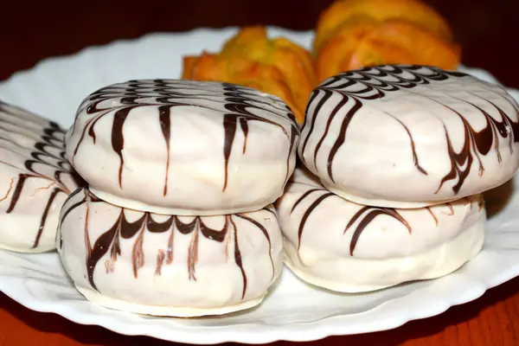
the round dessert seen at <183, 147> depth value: 0.34 metres
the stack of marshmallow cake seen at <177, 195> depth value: 0.34 metres
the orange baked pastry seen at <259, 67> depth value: 0.45 metres
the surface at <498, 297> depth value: 0.40 metres
